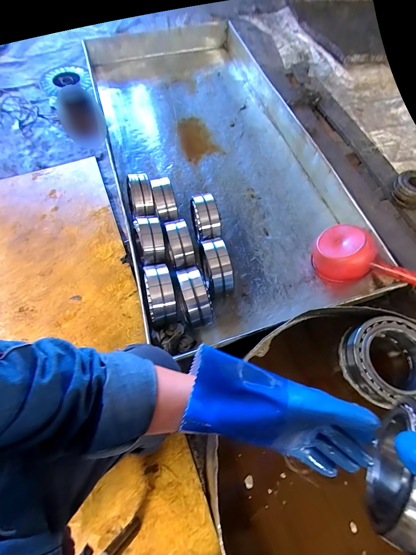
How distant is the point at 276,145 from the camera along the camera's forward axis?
1.004 metres

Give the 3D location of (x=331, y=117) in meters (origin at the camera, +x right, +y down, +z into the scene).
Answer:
(0.532, -0.694, 1.123)

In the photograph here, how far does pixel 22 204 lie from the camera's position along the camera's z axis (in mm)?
1156

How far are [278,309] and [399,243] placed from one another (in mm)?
506

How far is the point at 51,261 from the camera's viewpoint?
3.263 ft

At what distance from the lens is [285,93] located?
3.706 feet

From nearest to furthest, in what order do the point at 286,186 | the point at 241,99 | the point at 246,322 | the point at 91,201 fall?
the point at 246,322 < the point at 286,186 < the point at 241,99 < the point at 91,201

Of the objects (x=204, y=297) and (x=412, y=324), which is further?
(x=204, y=297)

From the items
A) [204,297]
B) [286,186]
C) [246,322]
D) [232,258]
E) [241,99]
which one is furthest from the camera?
[241,99]

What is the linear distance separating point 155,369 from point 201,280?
1.226ft

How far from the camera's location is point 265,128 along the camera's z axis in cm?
102.8

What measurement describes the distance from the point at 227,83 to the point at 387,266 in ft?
3.236

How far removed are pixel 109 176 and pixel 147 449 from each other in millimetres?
1270

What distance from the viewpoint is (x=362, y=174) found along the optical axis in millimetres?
1030

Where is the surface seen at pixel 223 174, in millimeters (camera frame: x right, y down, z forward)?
(62, -407, 1015)

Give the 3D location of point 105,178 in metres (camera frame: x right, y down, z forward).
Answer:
(-0.523, -0.503, 1.309)

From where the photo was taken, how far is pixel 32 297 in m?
0.906

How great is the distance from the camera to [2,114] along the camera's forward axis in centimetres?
197.1

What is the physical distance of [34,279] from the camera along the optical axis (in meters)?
0.959

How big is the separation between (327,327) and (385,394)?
0.609 feet

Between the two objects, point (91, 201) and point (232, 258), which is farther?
point (91, 201)

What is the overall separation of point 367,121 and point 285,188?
0.664 meters

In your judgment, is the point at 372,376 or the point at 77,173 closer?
the point at 372,376
